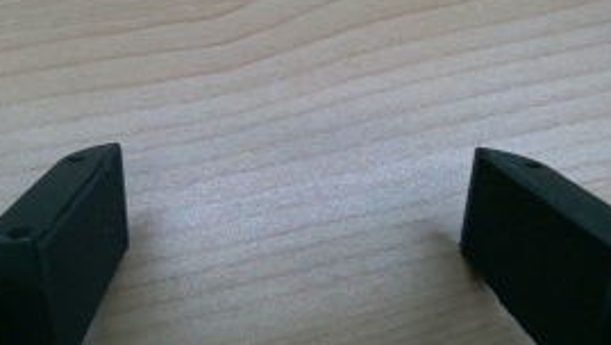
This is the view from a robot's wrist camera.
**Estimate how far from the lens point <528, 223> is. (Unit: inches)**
Point <528, 223> sits about 3 inches away.

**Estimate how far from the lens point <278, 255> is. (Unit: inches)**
Point <278, 255> sits about 4 inches away.

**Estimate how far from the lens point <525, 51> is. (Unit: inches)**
Point <525, 51> sits about 6 inches away.

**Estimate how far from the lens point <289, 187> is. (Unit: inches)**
Point <289, 187> sits about 5 inches away.

